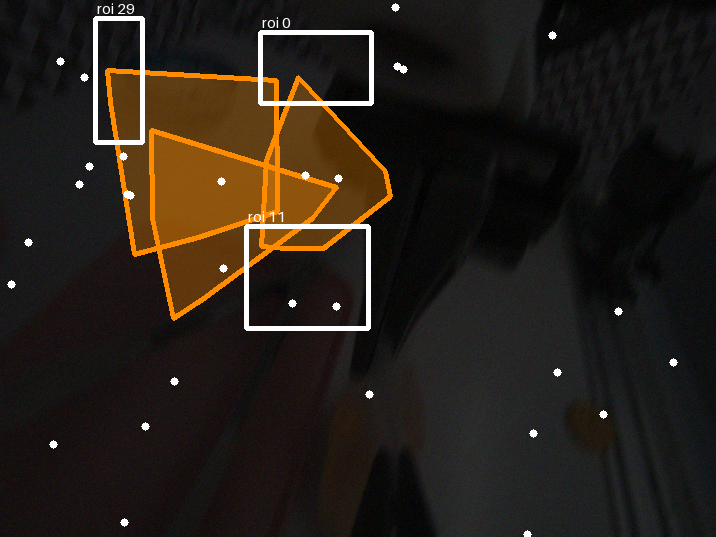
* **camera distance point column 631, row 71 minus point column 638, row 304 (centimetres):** 18
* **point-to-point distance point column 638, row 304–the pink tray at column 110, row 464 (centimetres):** 53
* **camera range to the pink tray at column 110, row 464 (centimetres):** 19
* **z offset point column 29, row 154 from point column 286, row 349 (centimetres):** 10
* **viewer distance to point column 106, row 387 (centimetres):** 22
